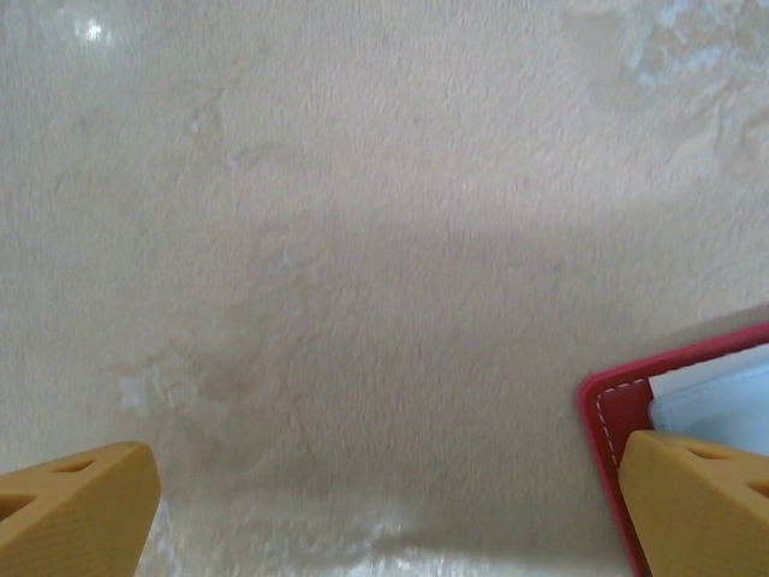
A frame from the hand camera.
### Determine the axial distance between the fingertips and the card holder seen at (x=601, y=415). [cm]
about 0.6 centimetres

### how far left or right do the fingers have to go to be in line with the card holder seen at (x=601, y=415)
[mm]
right: 45 millimetres

